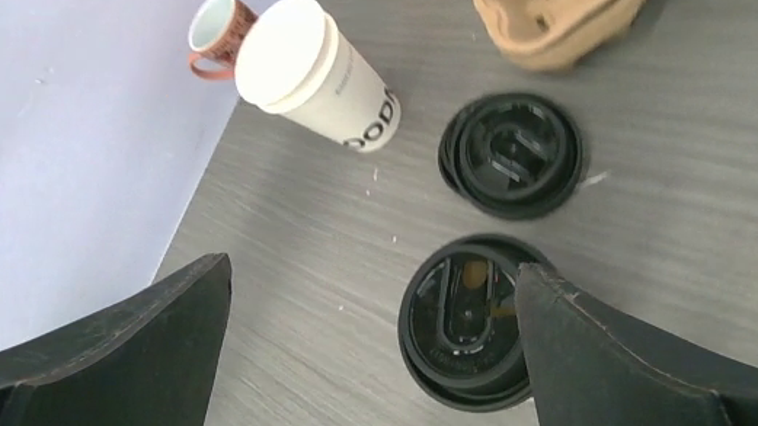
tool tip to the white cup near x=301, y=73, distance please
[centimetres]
28.2 cm.

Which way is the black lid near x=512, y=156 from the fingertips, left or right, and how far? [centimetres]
9.1 cm to the right.

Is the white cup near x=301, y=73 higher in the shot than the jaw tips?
Yes.

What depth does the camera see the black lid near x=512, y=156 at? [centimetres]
38.2 cm.

